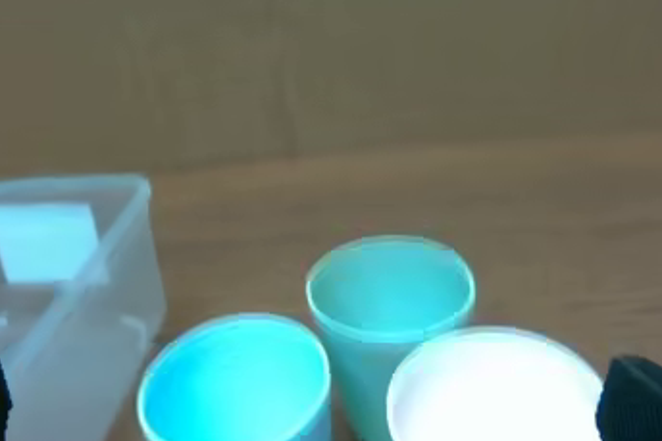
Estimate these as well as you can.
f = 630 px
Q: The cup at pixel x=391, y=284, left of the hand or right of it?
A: Right.
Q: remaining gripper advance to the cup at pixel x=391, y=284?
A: 20.2 cm.
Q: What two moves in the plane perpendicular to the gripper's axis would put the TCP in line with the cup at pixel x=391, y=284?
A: Right: 5.0 cm, down: 12.4 cm.
